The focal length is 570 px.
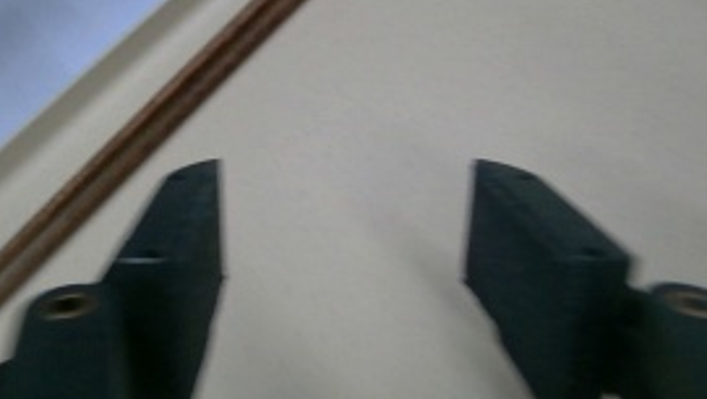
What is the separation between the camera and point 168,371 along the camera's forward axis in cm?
7.5

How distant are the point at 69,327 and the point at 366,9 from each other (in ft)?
0.534

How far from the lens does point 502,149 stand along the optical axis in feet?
0.525

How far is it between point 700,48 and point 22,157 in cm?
22.8

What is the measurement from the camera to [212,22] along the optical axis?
0.218 meters

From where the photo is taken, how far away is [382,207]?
16.3 cm

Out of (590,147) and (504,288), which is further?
(590,147)

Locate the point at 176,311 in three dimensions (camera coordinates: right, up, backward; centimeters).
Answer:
(-2.3, -1.5, -7.2)

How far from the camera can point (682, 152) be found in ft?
0.479

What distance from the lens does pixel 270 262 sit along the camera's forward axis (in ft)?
0.540

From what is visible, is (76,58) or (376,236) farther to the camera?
(76,58)

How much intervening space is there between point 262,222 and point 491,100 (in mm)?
77

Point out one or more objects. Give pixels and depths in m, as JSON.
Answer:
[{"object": "chopsticks", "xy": [191, 92], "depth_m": 0.199}]

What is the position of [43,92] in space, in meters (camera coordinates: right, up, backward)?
(-0.136, 0.047, -0.235)

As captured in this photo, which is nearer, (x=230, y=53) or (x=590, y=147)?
(x=590, y=147)

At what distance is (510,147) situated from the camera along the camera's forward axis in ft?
0.523

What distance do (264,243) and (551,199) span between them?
99 mm

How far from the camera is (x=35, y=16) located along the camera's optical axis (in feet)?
0.868
